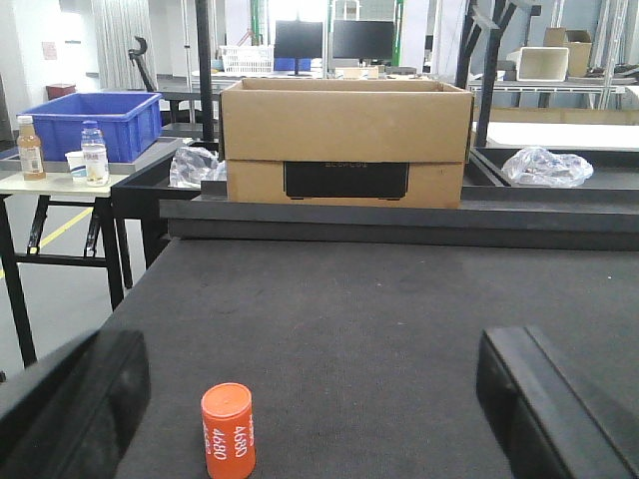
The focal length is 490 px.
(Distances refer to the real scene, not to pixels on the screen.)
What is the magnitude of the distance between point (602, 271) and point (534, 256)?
4.30 inches

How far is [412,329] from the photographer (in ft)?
2.257

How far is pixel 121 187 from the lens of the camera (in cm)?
134.7

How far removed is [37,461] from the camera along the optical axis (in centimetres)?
7.0

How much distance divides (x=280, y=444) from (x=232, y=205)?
52.2cm

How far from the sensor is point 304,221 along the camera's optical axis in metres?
0.947

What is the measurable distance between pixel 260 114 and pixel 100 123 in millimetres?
801

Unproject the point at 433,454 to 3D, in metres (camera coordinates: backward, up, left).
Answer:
(-0.485, -0.230, -0.121)

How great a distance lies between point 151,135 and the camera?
5.738 ft

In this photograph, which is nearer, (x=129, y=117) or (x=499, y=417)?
(x=499, y=417)

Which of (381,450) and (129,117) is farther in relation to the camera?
(129,117)

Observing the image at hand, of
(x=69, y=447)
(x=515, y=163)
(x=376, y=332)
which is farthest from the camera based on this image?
(x=515, y=163)

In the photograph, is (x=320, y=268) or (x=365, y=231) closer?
(x=320, y=268)

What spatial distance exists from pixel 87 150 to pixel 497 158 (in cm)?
139.9

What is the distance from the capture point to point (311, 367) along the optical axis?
60.5 centimetres

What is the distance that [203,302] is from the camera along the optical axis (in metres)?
0.749

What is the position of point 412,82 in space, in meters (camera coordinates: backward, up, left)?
(-1.083, 0.296, -0.227)

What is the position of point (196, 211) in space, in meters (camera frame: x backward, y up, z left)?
(-0.943, 0.013, 0.214)

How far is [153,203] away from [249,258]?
55.8 cm

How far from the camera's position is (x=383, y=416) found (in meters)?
0.530

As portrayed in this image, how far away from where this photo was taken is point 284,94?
2.889ft

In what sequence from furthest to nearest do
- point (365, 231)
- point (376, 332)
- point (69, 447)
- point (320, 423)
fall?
point (365, 231), point (376, 332), point (320, 423), point (69, 447)

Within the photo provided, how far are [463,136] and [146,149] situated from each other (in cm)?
114.8
